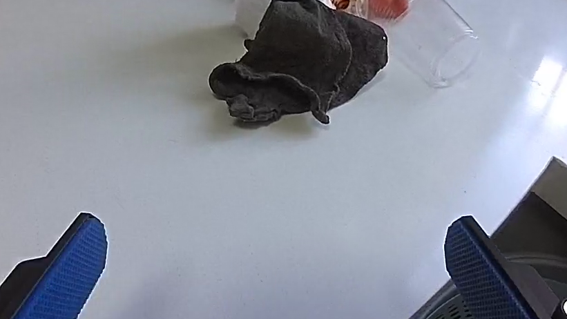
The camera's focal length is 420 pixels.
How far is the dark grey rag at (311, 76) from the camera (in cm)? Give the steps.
True size ≈ 7.5 cm
Endpoints: (256, 31), (344, 104)
Apparent size = √((344 − 256)² + (104 − 31)²) = 114 px
Distance from the camera = focal length × true size ÷ apparent size = 420 × 7.5 ÷ 114 = 27.6 cm
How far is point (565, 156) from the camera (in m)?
0.257
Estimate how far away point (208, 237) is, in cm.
18.9
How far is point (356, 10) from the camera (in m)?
0.375
